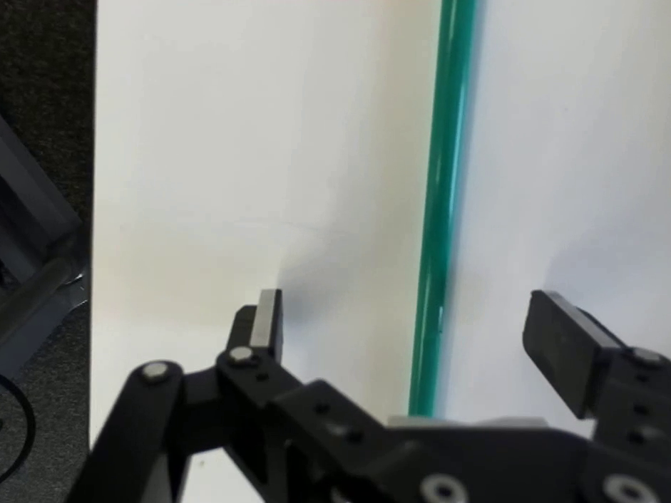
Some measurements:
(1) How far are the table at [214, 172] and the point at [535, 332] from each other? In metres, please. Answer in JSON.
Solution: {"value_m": 0.112}
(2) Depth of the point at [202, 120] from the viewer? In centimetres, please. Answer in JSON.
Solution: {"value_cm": 13.6}
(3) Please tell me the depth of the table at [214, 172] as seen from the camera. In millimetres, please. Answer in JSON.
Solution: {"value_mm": 142}
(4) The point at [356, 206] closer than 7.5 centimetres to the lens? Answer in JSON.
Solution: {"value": false}
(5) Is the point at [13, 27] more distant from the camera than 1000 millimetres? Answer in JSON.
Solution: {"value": false}
